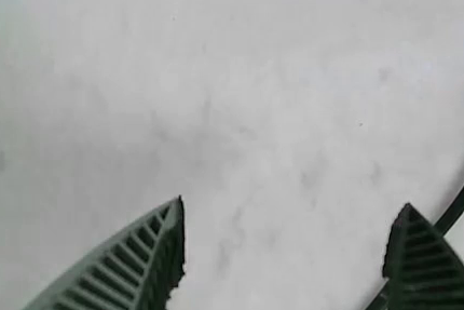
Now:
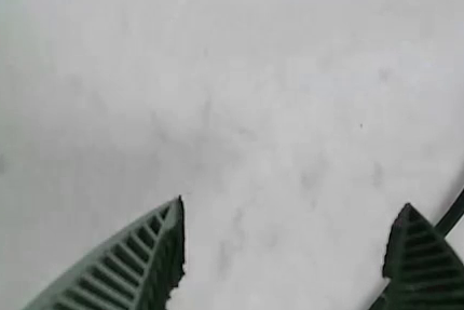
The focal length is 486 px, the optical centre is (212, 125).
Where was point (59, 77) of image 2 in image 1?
[59, 75]
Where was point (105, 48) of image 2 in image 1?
[105, 46]
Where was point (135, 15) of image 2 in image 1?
[135, 14]
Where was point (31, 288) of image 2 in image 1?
[30, 287]
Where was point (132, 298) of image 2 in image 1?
on the gripper
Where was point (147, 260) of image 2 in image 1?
on the gripper
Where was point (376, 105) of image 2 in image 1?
[375, 104]
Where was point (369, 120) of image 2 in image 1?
[369, 119]
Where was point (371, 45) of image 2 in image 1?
[371, 45]
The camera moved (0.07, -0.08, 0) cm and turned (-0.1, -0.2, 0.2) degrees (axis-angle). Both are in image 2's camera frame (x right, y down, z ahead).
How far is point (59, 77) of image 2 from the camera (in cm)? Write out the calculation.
Same point in image 1: (59, 75)
Lens distortion: small
Without the rotation = (59, 75) rotated by (0.1, 0.2, -0.2) degrees = (61, 75)
Parallax in x = 61 - 59 = 2 px, too small to triangulate
Depth by eye ≈ 22.0 cm
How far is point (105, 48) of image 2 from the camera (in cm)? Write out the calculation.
Same point in image 1: (105, 46)
Lens distortion: small
Without the rotation = (105, 46) rotated by (0.1, 0.2, -0.2) degrees = (106, 46)
Parallax in y = 46 - 48 = -2 px, too small to triangulate
Depth by eye ≈ 22.4 cm
